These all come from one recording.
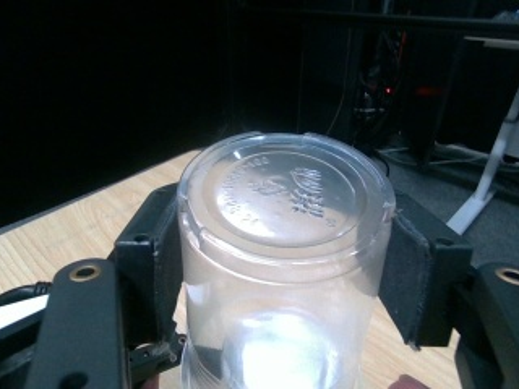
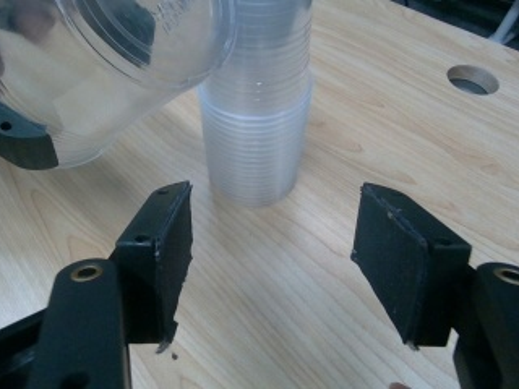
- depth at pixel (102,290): 6 cm.
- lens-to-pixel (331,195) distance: 28 cm.
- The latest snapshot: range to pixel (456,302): 8 cm.
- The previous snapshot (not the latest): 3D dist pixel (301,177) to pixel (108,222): 49 cm.
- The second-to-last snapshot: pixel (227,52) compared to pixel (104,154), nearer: Pixel (104,154).
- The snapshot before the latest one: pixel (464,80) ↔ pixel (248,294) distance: 214 cm.
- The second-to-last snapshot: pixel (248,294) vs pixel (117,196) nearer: Pixel (248,294).
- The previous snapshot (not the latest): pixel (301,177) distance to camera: 9 cm.
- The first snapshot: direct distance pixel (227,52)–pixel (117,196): 99 cm.
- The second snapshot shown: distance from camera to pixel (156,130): 31 cm.
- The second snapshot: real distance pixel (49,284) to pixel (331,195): 21 cm.
